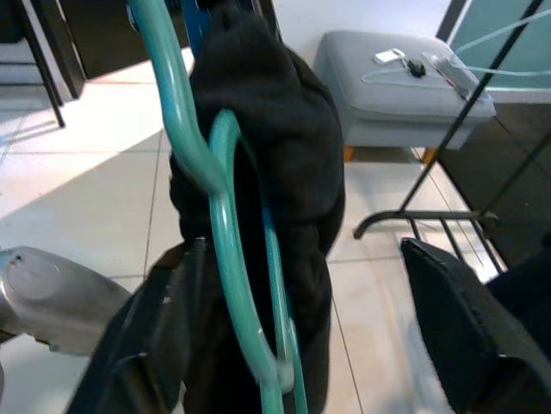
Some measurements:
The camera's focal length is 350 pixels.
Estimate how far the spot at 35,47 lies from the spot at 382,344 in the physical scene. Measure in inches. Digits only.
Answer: 50.8
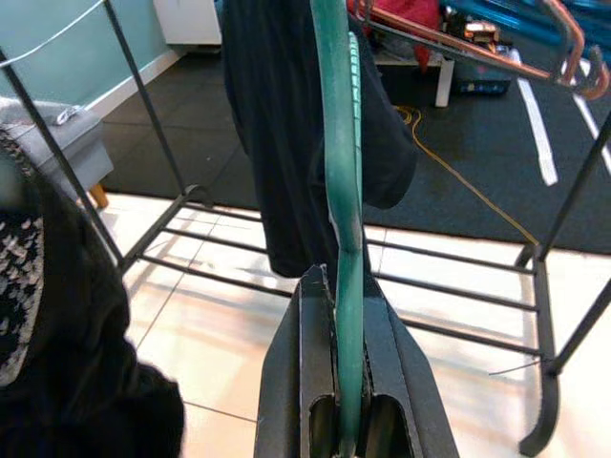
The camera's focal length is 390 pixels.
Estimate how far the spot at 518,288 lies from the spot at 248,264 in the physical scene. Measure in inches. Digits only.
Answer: 29.1
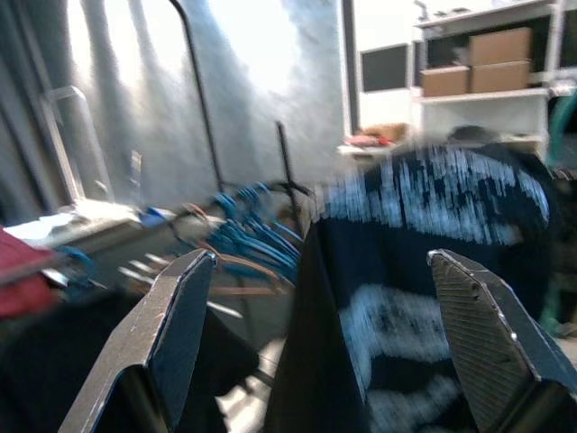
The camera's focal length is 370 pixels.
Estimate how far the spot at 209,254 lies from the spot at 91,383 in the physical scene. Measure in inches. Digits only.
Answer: 1.8
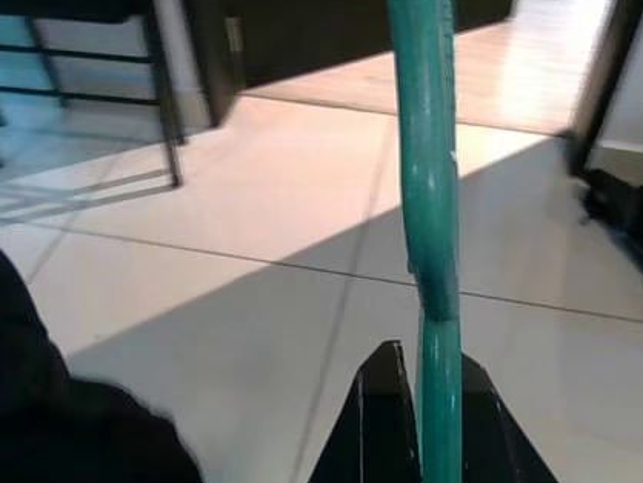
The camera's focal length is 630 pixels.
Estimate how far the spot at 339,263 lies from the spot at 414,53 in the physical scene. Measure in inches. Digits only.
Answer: 40.4
